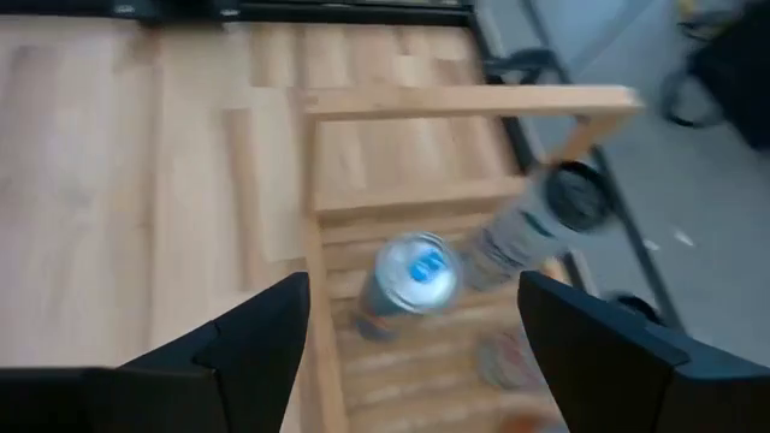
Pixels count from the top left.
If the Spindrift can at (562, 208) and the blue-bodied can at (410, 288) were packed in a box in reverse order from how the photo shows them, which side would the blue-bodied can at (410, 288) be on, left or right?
right

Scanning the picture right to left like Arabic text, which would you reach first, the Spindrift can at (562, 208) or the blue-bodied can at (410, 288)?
the Spindrift can

